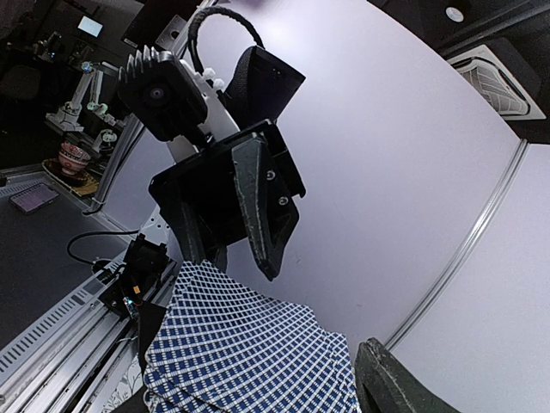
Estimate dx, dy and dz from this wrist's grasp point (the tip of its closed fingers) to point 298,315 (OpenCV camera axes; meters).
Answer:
(0.009, -0.002, 0.034)

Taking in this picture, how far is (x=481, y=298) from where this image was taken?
64.5 cm

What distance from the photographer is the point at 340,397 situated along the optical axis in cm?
7.8

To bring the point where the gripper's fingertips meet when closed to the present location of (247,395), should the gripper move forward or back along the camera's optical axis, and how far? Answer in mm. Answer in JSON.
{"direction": "back", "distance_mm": 24}

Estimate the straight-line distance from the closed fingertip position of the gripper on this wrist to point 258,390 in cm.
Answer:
2.2

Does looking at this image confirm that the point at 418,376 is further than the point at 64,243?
Yes

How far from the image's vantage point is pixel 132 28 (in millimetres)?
688

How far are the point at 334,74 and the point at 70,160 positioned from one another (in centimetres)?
83.2

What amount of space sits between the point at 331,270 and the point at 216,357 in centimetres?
77.1

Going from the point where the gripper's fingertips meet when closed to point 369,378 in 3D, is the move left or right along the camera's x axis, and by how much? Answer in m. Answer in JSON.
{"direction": "right", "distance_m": 0.029}

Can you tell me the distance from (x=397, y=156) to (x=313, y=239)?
0.33 metres

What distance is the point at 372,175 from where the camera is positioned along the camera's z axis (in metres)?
0.76

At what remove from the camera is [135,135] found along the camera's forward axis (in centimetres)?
72.8

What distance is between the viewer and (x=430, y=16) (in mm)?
2058

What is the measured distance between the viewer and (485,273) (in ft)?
2.23

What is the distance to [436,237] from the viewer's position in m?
0.80

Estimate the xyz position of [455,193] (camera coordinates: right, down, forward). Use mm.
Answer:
(539, -36, 767)

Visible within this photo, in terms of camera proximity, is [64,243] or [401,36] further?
[401,36]

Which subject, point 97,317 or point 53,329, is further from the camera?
point 97,317

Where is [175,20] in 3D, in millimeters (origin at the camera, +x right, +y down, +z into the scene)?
(-311, -570, 746)

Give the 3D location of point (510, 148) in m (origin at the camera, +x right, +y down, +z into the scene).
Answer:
(0.761, -0.184, 0.732)

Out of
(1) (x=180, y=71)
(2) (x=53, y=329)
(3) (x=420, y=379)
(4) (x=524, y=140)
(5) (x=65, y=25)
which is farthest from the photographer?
(5) (x=65, y=25)

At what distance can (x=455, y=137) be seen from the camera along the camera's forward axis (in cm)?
73.2

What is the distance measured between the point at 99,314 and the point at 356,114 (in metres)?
0.76

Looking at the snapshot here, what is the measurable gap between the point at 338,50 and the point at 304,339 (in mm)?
762

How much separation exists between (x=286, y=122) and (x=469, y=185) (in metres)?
0.58

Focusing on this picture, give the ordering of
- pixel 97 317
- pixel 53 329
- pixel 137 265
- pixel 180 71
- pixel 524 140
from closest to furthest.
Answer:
pixel 180 71
pixel 53 329
pixel 97 317
pixel 137 265
pixel 524 140
